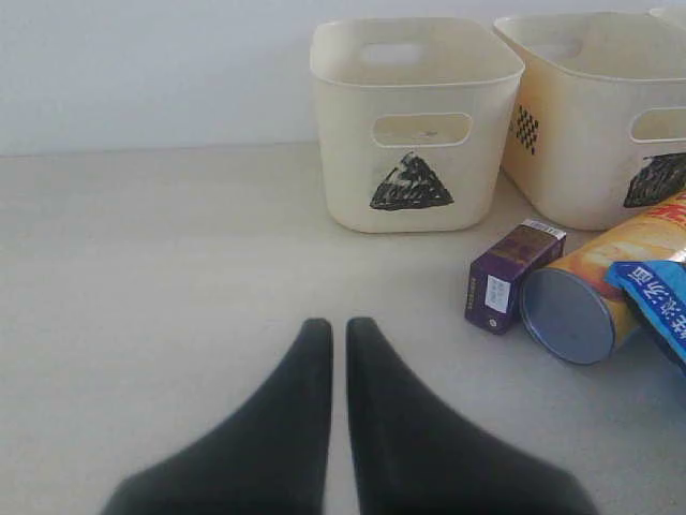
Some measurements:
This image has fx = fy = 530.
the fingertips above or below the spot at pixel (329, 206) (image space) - Below.
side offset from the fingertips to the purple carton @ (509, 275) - Right 112 mm.
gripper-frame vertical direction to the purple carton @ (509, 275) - Down.
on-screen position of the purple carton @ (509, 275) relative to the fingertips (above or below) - Above.
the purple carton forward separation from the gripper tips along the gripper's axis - 223 mm.
